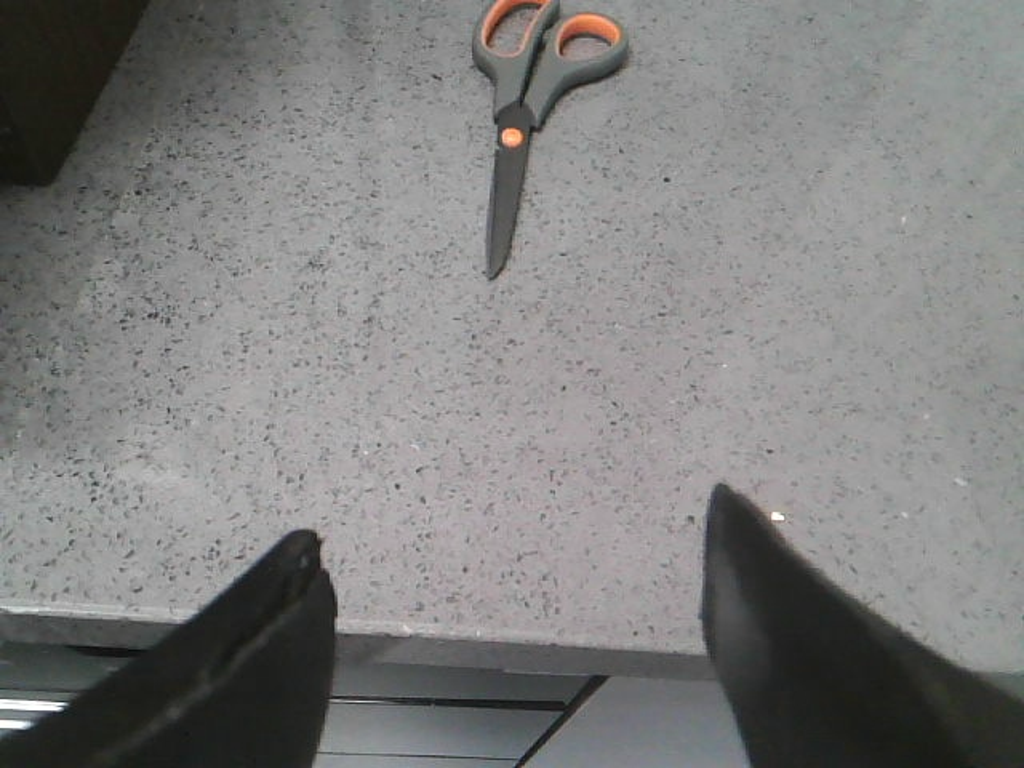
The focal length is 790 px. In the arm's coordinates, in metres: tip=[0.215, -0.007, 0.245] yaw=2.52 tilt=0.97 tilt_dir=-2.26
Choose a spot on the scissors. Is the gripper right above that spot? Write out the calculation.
Scissors: pixel (532, 76)
Where the gripper would land: (482, 752)
Gap right in the image ≈ 0.021 m
Gap up in the image ≈ 0.307 m
Image right, in the arm's axes = (cos(yaw), sin(yaw)) = (cos(2.52), sin(2.52)) = (-0.813, 0.582)
Image up, in the arm's axes = (-sin(yaw), cos(yaw)) = (-0.582, -0.813)
Move = gap right × image right + gap up × image up = 0.021 × (-0.813, 0.582) + 0.307 × (-0.582, -0.813) = (-0.196, -0.237) m
Target = tip + move = (0.215, -0.007) + (-0.196, -0.237) = (0.019, -0.244) m
Length of the move = √((-0.196)² + (-0.237)²) = 0.308 m
Lined up (within 0.02 m)? 0.308 ≥ 0.02, so no
